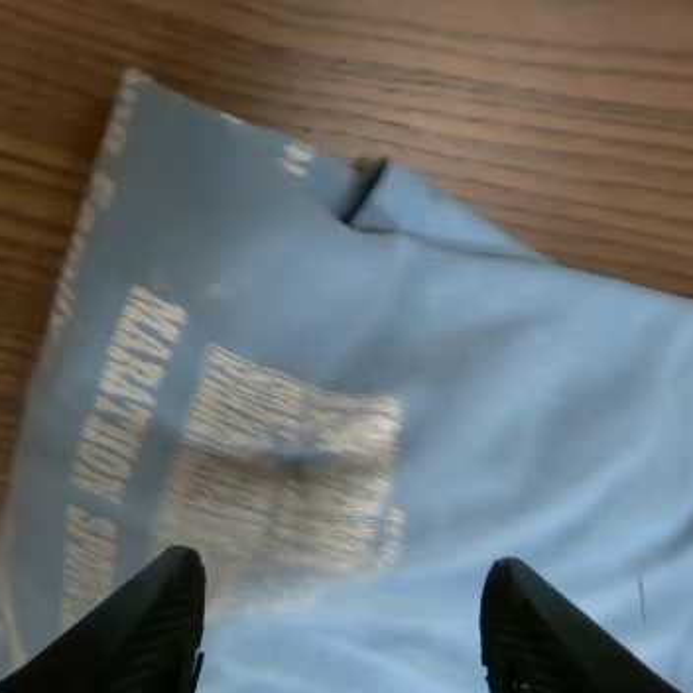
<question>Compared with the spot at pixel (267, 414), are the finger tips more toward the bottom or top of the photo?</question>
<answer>Bottom.</answer>
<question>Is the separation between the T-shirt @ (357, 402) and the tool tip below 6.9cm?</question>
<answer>Nope.</answer>
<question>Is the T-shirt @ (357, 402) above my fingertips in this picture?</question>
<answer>Yep.</answer>
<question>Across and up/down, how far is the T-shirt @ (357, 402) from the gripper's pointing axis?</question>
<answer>Right: 0.3cm, down: 2.6cm.</answer>
